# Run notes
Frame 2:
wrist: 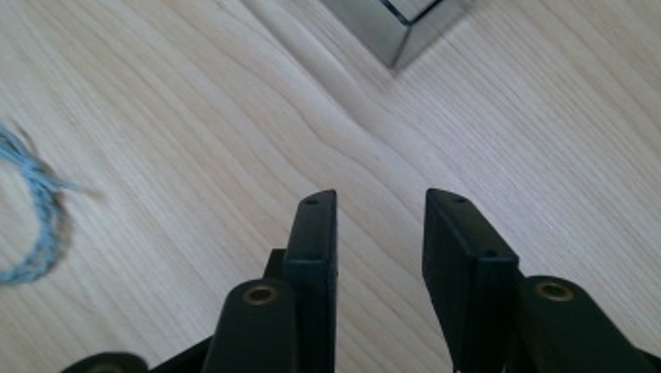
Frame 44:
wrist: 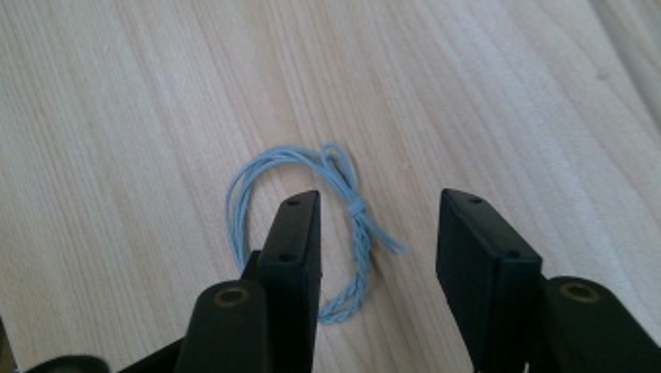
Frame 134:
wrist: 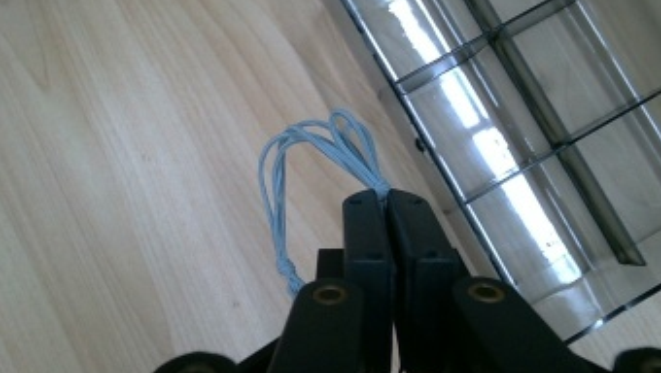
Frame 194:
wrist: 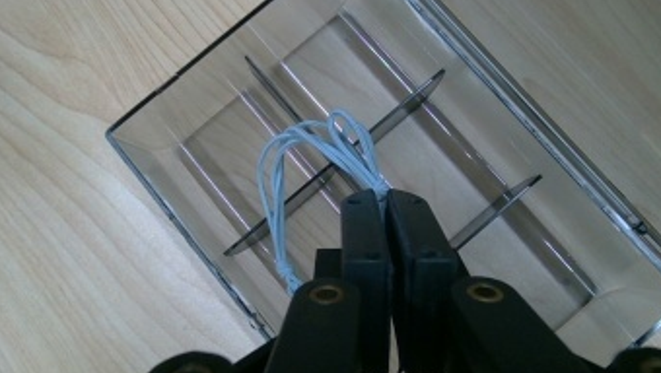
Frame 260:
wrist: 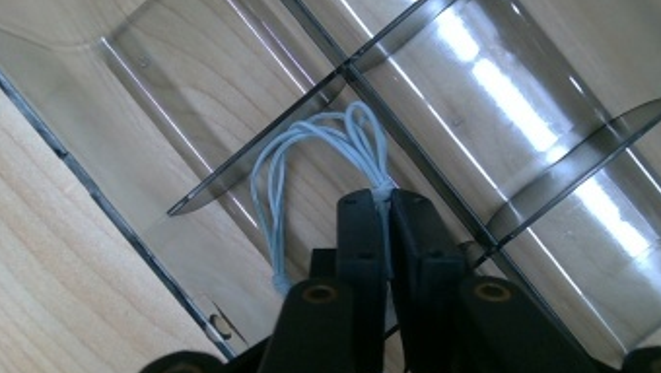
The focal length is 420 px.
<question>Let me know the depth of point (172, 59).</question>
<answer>about 13.3 cm</answer>
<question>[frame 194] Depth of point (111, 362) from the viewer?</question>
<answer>about 19.6 cm</answer>
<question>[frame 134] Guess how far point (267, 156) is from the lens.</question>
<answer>about 20.4 cm</answer>
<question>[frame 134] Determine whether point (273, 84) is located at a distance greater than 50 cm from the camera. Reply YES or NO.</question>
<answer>NO</answer>
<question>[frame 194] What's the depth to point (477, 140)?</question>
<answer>about 19.6 cm</answer>
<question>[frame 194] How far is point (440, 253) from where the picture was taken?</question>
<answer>about 7.4 cm</answer>
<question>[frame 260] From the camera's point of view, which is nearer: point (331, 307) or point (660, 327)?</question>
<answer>point (331, 307)</answer>
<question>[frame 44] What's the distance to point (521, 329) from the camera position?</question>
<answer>about 7.1 cm</answer>
